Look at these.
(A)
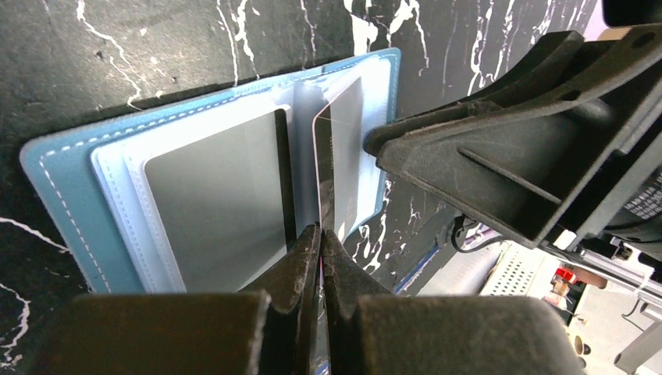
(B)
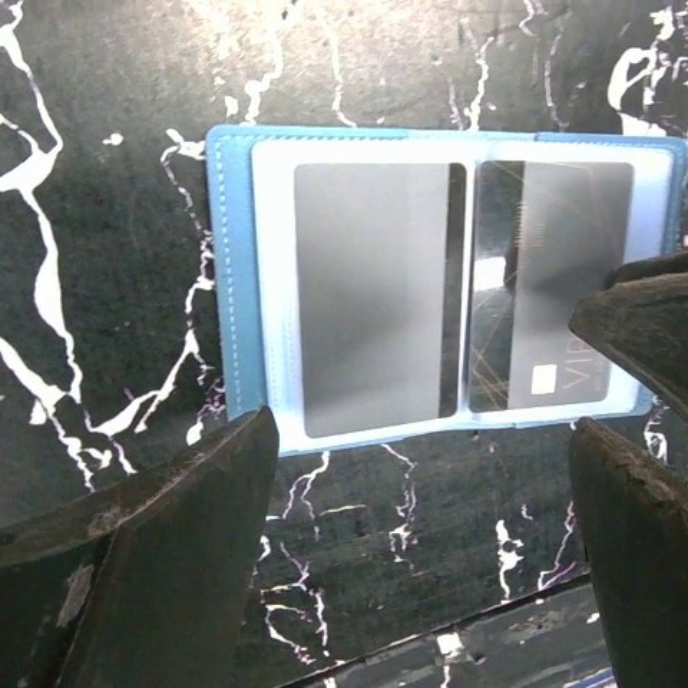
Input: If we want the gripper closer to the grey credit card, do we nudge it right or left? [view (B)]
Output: right
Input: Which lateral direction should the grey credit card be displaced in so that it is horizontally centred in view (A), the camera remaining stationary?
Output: right
